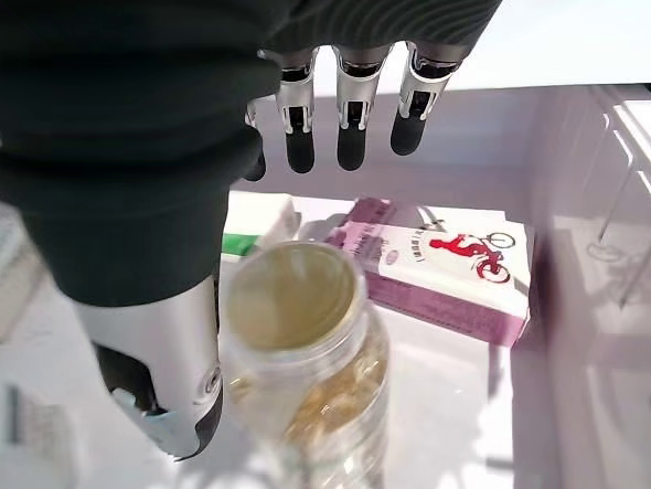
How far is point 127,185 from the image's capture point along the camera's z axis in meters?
0.047

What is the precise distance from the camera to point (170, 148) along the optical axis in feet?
0.157

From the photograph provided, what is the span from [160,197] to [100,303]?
21mm

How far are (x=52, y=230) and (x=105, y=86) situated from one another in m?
0.023

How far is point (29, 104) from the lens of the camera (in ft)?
0.131

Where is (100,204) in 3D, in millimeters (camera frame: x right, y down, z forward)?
(-30, -5, 46)

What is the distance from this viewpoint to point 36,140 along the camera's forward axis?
0.142 ft

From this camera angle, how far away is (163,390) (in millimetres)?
68

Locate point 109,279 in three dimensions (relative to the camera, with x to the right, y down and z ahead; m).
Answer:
(-0.033, 0.005, 0.053)

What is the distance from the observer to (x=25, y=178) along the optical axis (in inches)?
1.71

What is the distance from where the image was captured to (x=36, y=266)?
0.215m

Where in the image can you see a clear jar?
(303,357)

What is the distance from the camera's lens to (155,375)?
65 mm

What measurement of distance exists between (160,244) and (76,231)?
1.1cm
